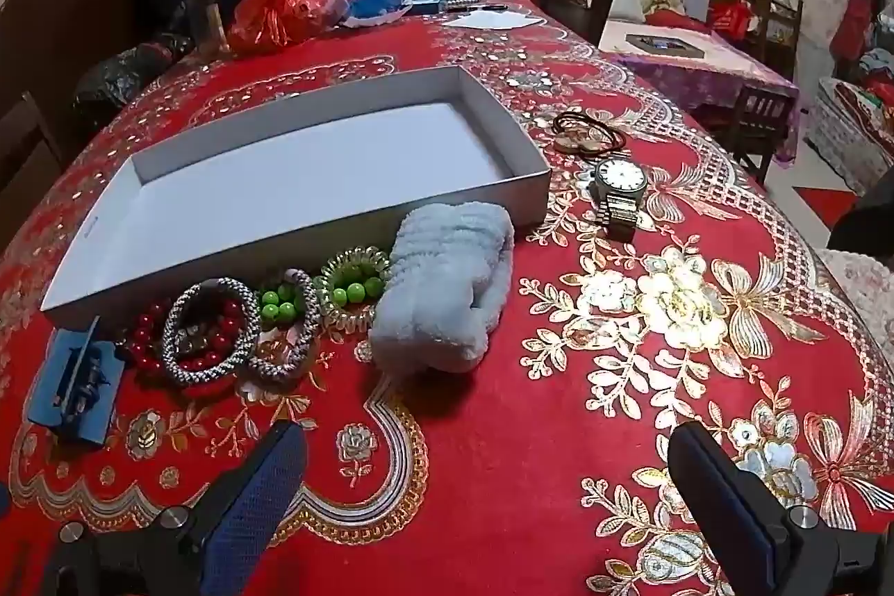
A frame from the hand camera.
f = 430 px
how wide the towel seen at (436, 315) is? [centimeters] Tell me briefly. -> Width-wise, the towel seen at (436, 315) comes in at 5.0 centimeters.
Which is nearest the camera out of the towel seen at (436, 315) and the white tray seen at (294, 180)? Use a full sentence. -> Between the towel seen at (436, 315) and the white tray seen at (294, 180), the one more in the foreground is the towel.
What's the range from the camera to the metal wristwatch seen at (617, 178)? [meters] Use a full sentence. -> The camera is separated from the metal wristwatch seen at (617, 178) by 0.257 meters.
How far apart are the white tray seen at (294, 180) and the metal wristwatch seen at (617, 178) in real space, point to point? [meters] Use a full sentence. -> distance from the white tray seen at (294, 180) to the metal wristwatch seen at (617, 178) is roughly 0.227 meters
